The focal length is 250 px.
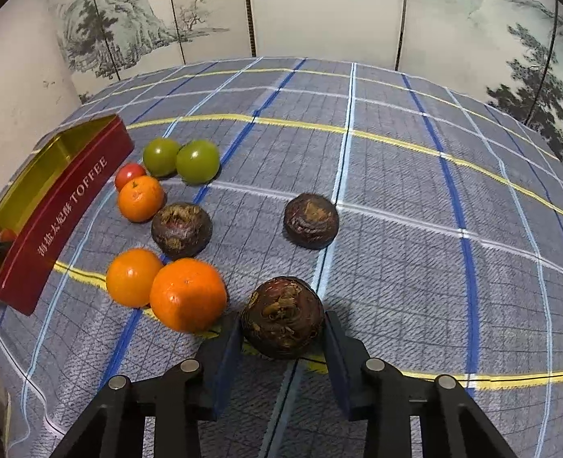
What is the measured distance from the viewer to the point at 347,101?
0.293 metres

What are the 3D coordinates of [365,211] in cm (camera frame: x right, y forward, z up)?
(6.0, 17.2, 1.3)

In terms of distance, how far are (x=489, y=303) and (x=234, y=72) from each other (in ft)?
1.659

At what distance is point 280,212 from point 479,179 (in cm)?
21.3

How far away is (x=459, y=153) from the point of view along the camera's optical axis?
0.736 ft

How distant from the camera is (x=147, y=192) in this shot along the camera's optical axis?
0.166 m

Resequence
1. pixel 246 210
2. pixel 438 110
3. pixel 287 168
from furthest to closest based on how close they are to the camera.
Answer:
pixel 438 110, pixel 287 168, pixel 246 210

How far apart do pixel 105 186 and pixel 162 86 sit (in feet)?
1.089

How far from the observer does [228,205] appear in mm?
181

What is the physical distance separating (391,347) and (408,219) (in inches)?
3.73

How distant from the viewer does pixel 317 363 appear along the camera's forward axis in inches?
4.42

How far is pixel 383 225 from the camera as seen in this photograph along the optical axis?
0.163 meters

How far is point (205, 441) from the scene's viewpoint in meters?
0.087

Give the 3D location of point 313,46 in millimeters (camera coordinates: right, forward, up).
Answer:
(107, 675, 625)

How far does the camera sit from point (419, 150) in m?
0.222

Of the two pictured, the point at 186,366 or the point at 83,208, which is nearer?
the point at 186,366

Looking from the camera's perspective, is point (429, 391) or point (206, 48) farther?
point (206, 48)
